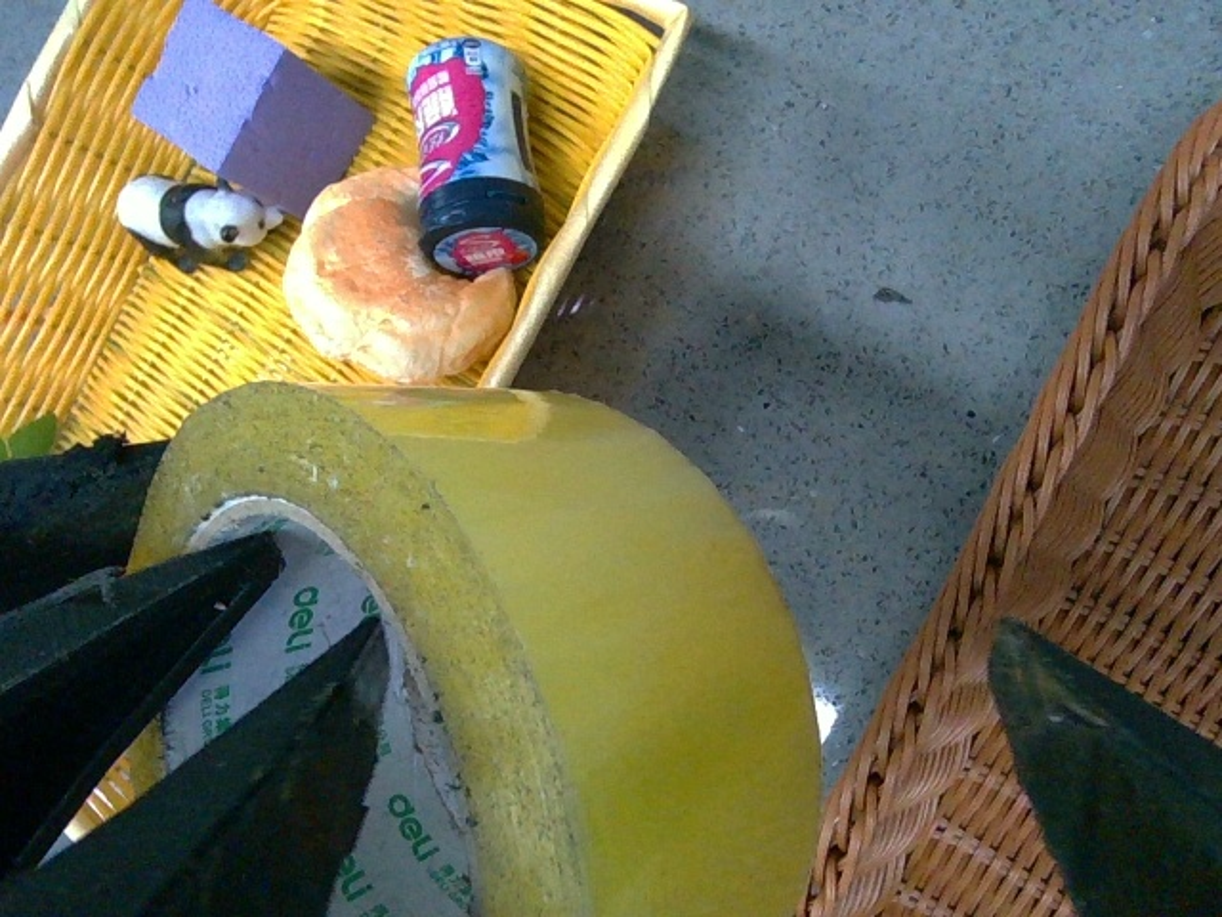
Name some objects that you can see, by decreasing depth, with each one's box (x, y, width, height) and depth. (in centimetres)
- yellow woven basket: [0, 0, 689, 447]; 39.9 cm
- green leaf: [0, 415, 57, 45]; 39.7 cm
- panda figurine: [116, 176, 168, 97]; 33.6 cm
- purple cube: [134, 0, 240, 216]; 30.3 cm
- bread bun: [283, 168, 233, 216]; 29.1 cm
- small beverage can: [407, 36, 135, 239]; 27.4 cm
- brown wicker basket: [808, 105, 414, 812]; 23.6 cm

